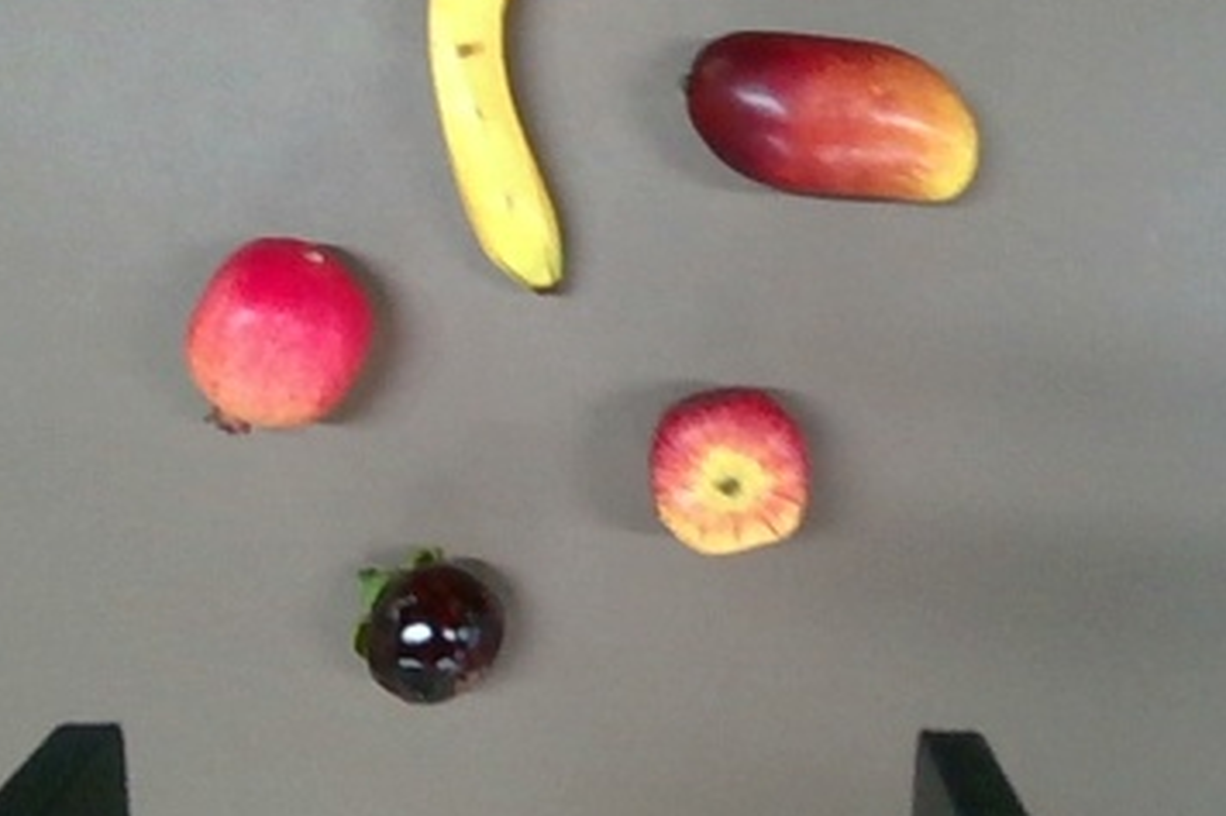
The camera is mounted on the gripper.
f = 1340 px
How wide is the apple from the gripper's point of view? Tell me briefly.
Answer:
Roughly 6.5 cm.
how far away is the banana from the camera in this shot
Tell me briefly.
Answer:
55.6 cm or so.
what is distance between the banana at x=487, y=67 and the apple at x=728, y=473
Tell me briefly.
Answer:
19.4 cm or so.
